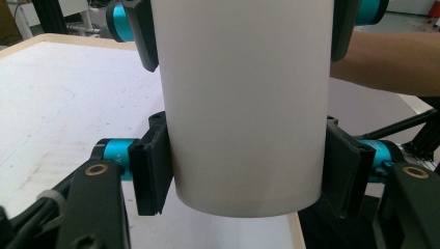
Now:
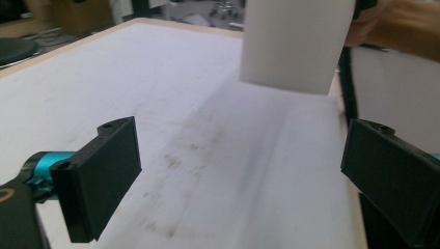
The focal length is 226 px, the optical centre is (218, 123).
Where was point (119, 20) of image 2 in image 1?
[27, 31]
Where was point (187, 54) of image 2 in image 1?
[106, 78]
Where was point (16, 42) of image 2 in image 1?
out of view
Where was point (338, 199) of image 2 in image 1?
[280, 231]
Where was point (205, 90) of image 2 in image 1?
[130, 122]
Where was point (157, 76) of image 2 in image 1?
[69, 111]
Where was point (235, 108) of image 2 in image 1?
hidden
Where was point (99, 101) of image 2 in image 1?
out of view
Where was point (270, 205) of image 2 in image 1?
out of view
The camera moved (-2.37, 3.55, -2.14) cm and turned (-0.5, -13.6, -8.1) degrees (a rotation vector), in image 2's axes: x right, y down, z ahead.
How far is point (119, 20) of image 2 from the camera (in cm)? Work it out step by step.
Match in image 1: (27, 31)
Lens distortion: small
With the camera's turn undone = (27, 31) rotated by (0.5, 13.6, 8.1) degrees = (116, 23)
Shift in x = 116 - 119 = -3 px, too small to triangulate
Estimated depth ~ 201.3 cm
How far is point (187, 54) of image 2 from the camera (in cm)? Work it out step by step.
Match in image 1: (106, 78)
Lens distortion: small
With the camera's turn undone = (106, 78) rotated by (0.5, 13.6, 8.1) degrees = (173, 69)
Shift in y = 69 - 54 = 15 px
Pixels from centre = 69 - 123 = -54 px
Depth = (focal length * move down - pixels from centre * move ahead) / shift = (226 * 3.55 - (-54) * (-2.14)) / 15 = (802.3 - 115.56) / 15 = 686.74 / 15 = 45.8 cm
